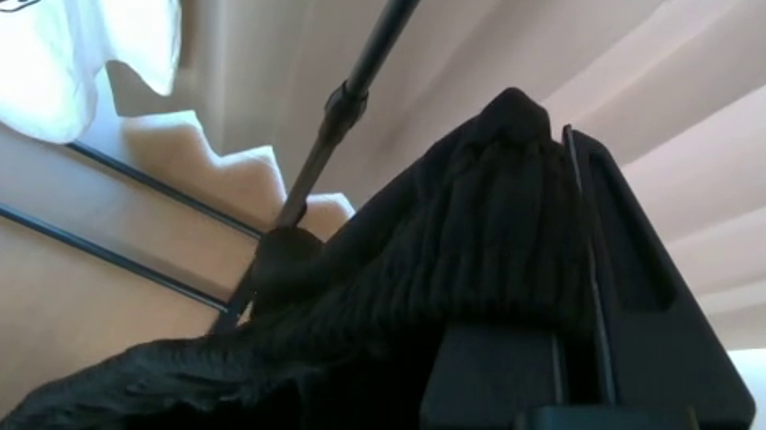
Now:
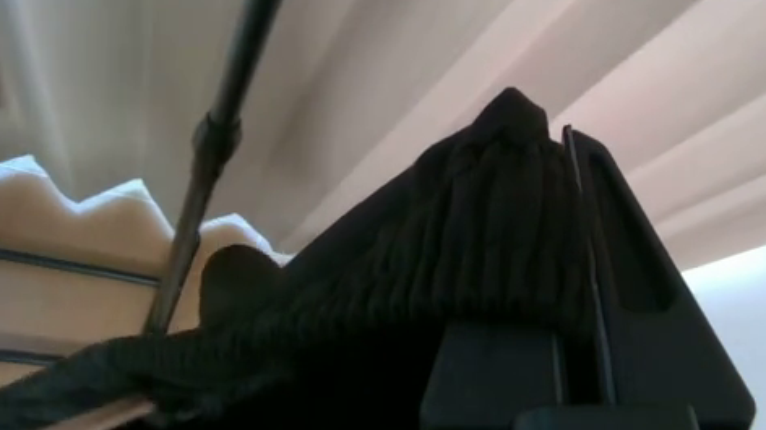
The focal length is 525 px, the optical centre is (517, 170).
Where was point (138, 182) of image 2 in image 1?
[269, 149]
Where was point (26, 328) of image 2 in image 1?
[158, 252]
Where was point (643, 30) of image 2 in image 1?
[756, 79]
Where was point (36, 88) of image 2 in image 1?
[215, 50]
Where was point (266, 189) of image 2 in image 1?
[373, 176]
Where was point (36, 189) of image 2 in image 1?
[192, 139]
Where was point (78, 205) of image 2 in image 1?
[220, 159]
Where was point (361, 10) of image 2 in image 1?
[489, 23]
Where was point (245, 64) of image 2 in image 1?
[385, 40]
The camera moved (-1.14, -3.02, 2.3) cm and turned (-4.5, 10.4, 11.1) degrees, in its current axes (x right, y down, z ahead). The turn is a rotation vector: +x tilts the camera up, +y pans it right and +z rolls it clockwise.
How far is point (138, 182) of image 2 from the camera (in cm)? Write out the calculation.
Same point in image 1: (269, 149)
Lens distortion: too large to triangulate
Depth: about 105.3 cm
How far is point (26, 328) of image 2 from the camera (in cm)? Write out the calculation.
Same point in image 1: (158, 252)
Lens distortion: too large to triangulate
Depth: about 87.7 cm
